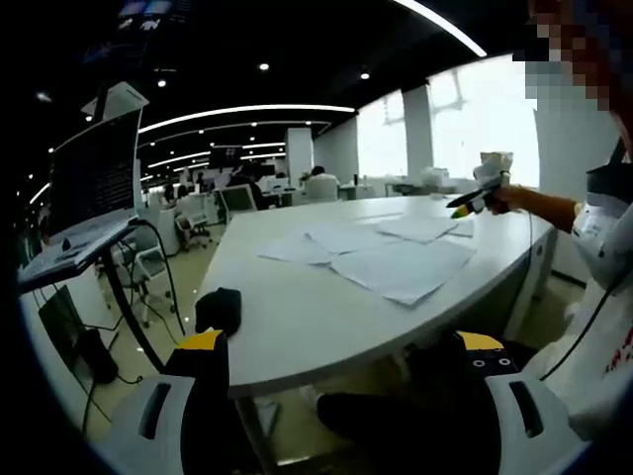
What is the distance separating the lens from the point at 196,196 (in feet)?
10.150

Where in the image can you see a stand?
(123, 309)

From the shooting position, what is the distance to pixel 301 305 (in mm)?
269

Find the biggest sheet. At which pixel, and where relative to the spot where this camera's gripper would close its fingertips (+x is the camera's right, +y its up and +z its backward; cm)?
[400,267], offset (11.7, -0.2, -23.9)

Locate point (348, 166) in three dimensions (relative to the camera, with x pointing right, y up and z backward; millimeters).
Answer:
(334, 1968, -5505)

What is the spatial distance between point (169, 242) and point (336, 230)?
3411 millimetres

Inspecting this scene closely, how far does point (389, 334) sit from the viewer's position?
20.4 centimetres

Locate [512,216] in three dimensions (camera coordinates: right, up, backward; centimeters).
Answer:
(94.6, 11.9, -81.9)

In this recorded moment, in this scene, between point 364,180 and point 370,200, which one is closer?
point 370,200

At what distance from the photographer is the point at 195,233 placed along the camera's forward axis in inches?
136.20

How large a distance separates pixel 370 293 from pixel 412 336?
9.6cm

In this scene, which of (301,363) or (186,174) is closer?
(301,363)

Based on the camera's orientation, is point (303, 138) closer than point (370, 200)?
No

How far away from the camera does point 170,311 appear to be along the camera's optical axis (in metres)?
1.297

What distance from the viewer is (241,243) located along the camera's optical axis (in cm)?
55.5

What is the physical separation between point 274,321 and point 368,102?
513.9cm

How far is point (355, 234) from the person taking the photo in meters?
0.586

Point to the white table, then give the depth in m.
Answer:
(297,328), 0.223 m

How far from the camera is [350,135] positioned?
5.123 meters

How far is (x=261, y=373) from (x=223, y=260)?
0.344m
